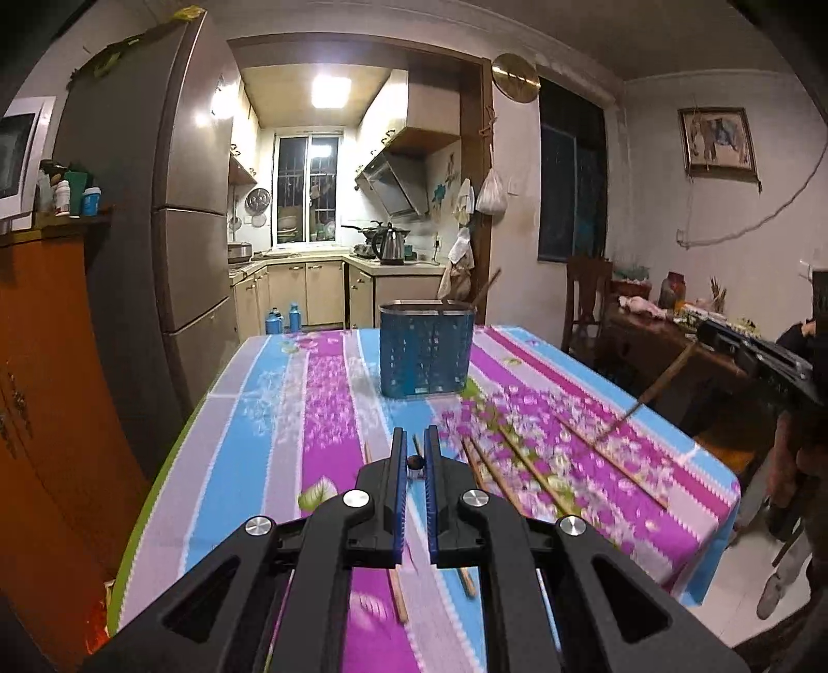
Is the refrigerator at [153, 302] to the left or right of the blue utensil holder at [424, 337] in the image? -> left
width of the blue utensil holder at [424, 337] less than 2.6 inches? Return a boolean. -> False
